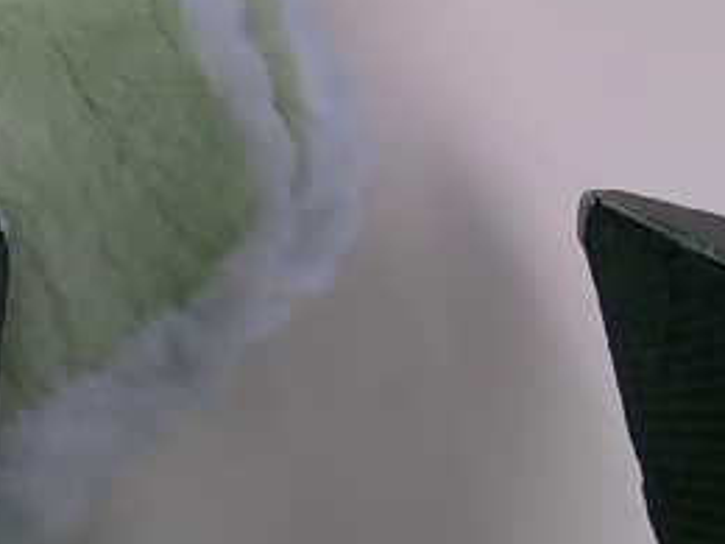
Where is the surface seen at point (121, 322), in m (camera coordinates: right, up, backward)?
(-0.025, -0.005, -0.112)

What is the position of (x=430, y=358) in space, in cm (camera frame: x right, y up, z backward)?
(0.7, -1.0, -13.0)

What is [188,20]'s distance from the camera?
0.127 metres

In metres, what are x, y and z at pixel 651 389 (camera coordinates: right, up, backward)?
(0.023, -0.009, -0.097)

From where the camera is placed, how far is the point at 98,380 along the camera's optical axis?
0.109 metres

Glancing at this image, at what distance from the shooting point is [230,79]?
0.127m

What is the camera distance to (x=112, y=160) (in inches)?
4.58

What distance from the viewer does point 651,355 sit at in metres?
0.096

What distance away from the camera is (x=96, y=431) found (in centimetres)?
10.8

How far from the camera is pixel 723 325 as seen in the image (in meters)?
0.083

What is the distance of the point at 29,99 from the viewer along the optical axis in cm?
11.4

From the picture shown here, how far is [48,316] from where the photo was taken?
10.8 centimetres
